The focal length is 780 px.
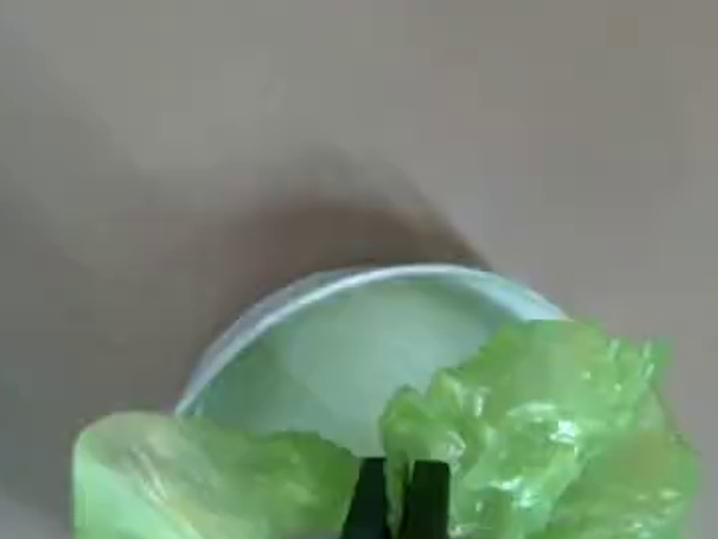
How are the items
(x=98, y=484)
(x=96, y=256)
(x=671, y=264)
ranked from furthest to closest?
1. (x=671, y=264)
2. (x=96, y=256)
3. (x=98, y=484)

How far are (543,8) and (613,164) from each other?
0.05m

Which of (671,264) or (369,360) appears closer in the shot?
(369,360)

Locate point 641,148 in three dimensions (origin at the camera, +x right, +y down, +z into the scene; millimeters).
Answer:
(86, -37, 228)

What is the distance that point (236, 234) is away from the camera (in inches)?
7.90

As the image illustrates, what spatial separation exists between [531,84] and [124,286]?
120 millimetres

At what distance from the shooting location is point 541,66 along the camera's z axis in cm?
21.3

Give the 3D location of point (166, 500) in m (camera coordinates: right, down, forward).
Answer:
(-0.034, 0.041, 0.143)

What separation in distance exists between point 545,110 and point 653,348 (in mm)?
84

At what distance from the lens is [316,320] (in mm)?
208

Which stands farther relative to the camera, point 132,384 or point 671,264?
point 671,264

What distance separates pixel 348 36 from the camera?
0.643 feet

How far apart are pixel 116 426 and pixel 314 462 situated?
37mm

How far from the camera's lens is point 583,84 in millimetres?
218

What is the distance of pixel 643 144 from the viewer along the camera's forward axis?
22.8 centimetres

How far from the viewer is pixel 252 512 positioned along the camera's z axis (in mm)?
143

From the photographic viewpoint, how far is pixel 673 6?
220 mm

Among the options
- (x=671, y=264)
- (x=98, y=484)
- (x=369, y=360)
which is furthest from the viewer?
(x=671, y=264)

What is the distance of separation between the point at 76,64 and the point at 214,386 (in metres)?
0.08

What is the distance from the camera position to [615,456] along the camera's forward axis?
0.16m

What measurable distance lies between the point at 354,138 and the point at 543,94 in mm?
57

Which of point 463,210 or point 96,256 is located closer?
point 96,256

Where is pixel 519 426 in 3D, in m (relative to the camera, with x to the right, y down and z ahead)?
(0.033, 0.032, 0.156)
